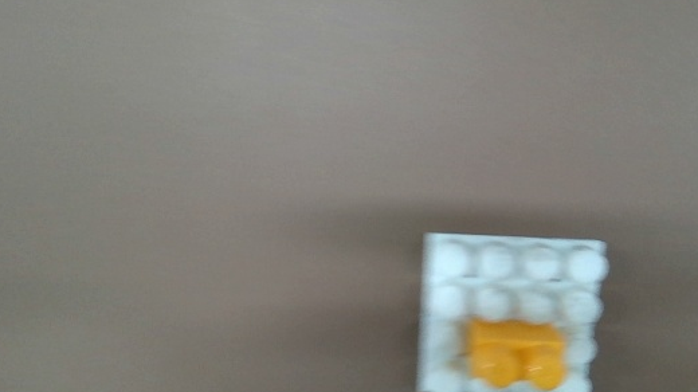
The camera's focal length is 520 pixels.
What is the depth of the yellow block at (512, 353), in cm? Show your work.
Real size ≈ 6.2 cm
Edge pixels: (468, 351), (563, 357)
Size in the image = √((563 − 468)² + (357 − 351)²) = 95 px
Distance = focal length × real size ÷ size in the image = 520 × 6.2 ÷ 95 = 33.9 cm
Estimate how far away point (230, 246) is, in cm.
39.2
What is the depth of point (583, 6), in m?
0.349
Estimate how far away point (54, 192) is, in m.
0.386
